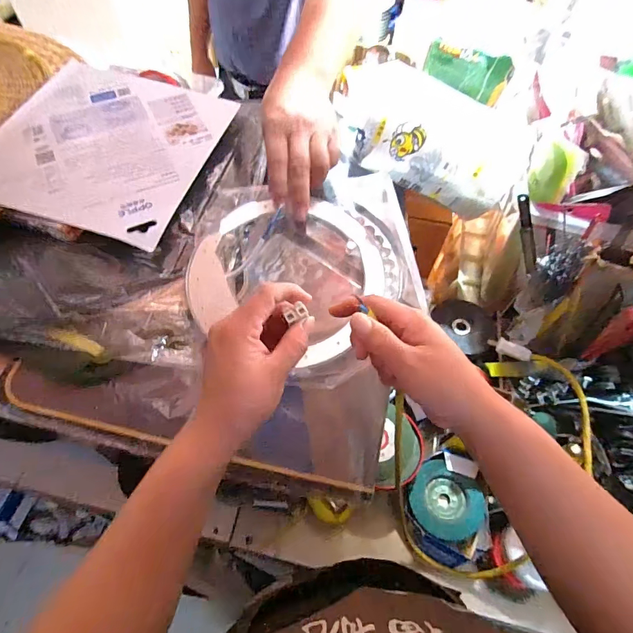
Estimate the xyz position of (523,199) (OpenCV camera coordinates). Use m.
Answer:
(0.207, -0.117, 0.372)

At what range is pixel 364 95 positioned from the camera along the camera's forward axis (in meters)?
0.509

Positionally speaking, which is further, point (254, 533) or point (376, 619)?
point (254, 533)

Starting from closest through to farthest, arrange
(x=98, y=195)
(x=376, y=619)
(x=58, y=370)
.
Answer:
(x=376, y=619) → (x=58, y=370) → (x=98, y=195)

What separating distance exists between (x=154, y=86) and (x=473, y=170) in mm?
443

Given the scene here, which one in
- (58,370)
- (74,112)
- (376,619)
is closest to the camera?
(376,619)

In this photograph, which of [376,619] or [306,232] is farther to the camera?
[306,232]

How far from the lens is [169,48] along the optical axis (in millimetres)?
1832

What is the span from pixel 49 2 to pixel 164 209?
2001mm

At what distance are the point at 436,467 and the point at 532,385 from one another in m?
0.175

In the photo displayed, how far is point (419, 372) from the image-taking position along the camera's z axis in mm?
270

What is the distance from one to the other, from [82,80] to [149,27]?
1685 millimetres

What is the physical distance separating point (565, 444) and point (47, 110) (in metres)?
0.765

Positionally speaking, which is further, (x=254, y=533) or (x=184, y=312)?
(x=254, y=533)

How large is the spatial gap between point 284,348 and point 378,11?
2.482 metres

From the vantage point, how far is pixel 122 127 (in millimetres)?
472

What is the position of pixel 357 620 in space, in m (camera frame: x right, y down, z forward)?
(0.025, 0.185, 0.227)

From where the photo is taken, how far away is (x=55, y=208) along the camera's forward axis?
41.2cm

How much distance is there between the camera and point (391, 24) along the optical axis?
2100 millimetres

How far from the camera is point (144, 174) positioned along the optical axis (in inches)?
17.11

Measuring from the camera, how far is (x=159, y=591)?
26.2 centimetres

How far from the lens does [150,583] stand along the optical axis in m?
0.258

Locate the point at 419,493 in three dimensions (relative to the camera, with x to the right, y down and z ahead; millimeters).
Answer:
(142, 246, 518)
